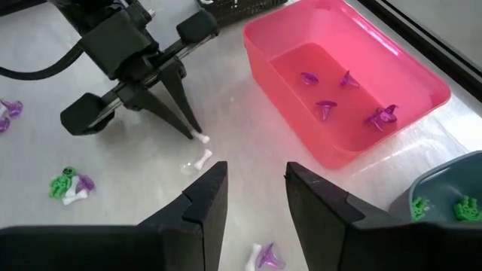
**Question:** Along the hand's own axes, what displacement gets it to the tiny purple trinket at (268, 259) (inches)? Roughly is fine.
**Answer:** right by 1 in, then down by 5 in, then forward by 3 in

**Question:** How much approach distance remains between the fingertips and the pink bin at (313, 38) (inches)? Roughly is fine.
**Answer:** about 10 in

**Question:** For a straight-on approach to the pink bin, what lateral and vertical repositioning does the gripper need first (inches)? Roughly is fine.
**Answer:** right by 4 in, then up by 2 in

**Question:** How much more forward travel do the fingers need to be level with the white bone at (208, 153) (inches)? Roughly is fine.
**Answer:** about 6 in

**Question:** Estimate the left/right move needed to align the gripper with the small purple trinket at (327, 105). Report lengths in inches. Roughly is fine.
**Answer:** right by 4 in

